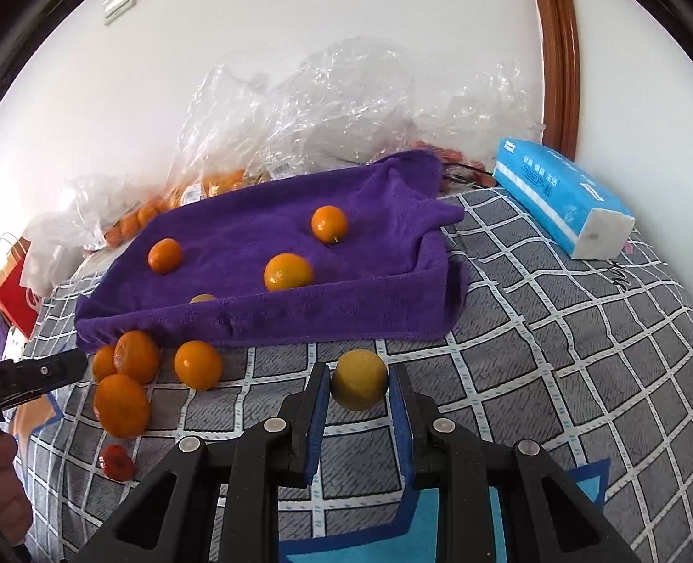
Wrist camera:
1. As seen in the photo, which lies farther from the camera: point x=184, y=315 or point x=443, y=131? Return JSON.
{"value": "point x=443, y=131"}
2. As seen in the photo, which lies farther from the camera: point x=462, y=263 or point x=124, y=244? Return JSON.
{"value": "point x=124, y=244"}
3. As seen in the photo, which lies farther from the camera: point x=169, y=244 or point x=449, y=336? Return JSON.
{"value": "point x=169, y=244"}
4. At what distance from the camera does point x=460, y=184 appear? Give it in inches. Return JSON.
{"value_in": 11.8}
